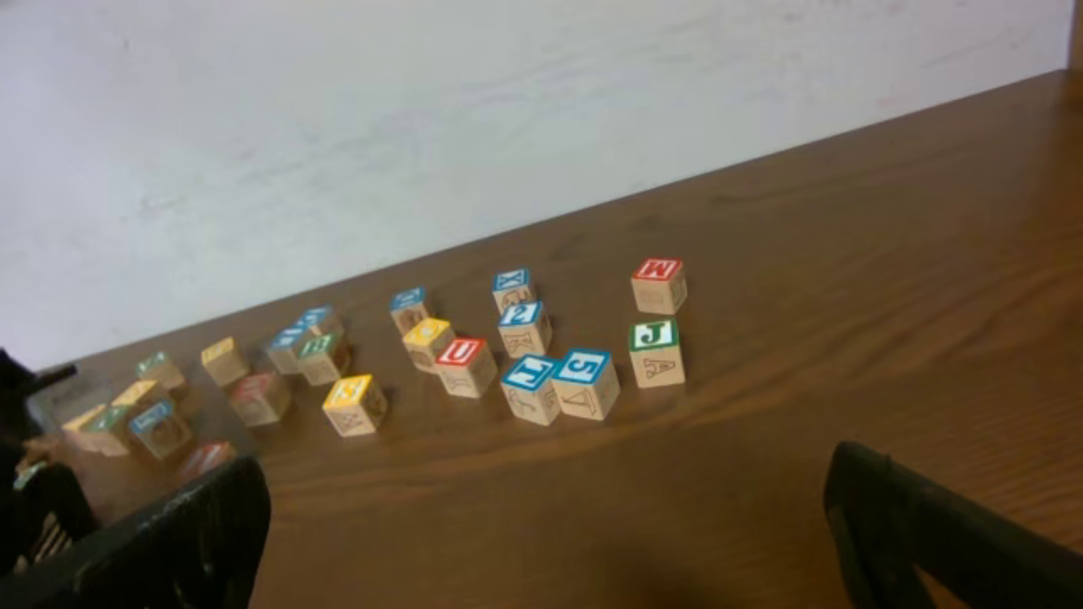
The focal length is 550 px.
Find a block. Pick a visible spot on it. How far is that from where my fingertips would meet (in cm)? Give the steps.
Where the fingertips would meet: pixel (535, 503), depth: about 9.5 cm
Block: pixel (660, 286), depth: about 39.9 cm
Ahead = object depth - fingertip depth = 39.9 - 9.5 = 30.4 cm
Right of the fingertips: about 9.0 cm
Down from the fingertips: about -4.6 cm
Distance = sqrt(ahead^2 + right^2 + down^2) = sqrt(30.4^2 + 9.0^2 + (-4.6)^2) = 32.0 cm
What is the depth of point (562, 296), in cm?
47.3
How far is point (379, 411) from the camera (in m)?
0.40
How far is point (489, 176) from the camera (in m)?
0.60
